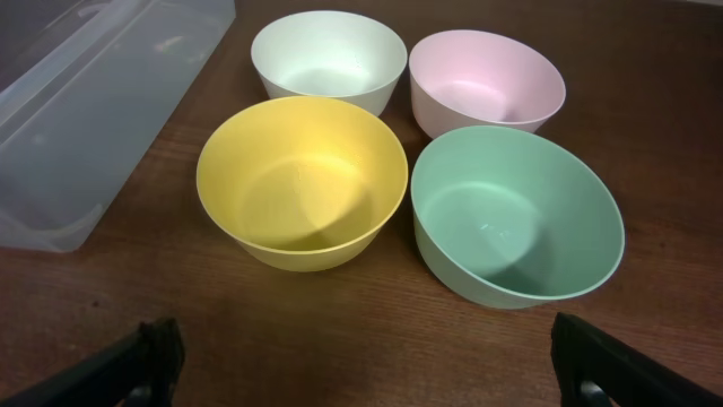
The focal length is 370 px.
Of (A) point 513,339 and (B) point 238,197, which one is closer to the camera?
(A) point 513,339

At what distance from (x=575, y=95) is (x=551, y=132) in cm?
7.0

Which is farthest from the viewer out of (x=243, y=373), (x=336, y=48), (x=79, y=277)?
(x=336, y=48)

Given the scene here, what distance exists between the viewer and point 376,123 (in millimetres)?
235

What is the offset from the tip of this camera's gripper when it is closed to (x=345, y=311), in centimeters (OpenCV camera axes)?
(-0.7, 2.8, 11.5)

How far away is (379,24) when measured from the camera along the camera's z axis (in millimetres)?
307

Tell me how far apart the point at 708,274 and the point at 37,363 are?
0.400 m

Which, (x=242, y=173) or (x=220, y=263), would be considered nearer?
(x=220, y=263)

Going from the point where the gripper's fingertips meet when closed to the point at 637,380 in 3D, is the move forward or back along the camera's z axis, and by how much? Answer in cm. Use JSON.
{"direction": "back", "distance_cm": 3.0}

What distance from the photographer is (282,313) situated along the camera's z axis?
0.207 m

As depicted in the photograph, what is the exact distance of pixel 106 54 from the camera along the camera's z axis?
0.202 m

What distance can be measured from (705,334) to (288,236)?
0.845 ft

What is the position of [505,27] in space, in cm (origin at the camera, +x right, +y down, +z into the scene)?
(17.1, -20.2, 42.2)

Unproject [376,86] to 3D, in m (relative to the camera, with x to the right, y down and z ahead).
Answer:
(0.017, -0.103, 0.327)

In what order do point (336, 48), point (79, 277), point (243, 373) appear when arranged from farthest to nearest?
1. point (336, 48)
2. point (79, 277)
3. point (243, 373)

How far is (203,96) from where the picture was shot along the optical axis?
31.2 cm

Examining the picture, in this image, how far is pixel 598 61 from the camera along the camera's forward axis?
0.394 m

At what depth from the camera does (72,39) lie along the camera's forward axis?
0.593ft

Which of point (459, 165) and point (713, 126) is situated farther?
point (713, 126)

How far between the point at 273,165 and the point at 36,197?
131mm

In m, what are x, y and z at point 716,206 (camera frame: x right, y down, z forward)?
(0.274, 0.003, 0.278)

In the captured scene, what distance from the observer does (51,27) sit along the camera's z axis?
0.351m

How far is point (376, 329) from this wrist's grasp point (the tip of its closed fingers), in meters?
0.117

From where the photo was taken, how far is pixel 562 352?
9.0cm

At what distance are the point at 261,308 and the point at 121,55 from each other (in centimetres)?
16.9

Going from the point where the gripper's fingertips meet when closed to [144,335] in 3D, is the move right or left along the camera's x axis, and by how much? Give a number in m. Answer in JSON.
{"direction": "left", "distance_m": 0.047}

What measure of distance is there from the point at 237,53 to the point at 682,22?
55.1 centimetres
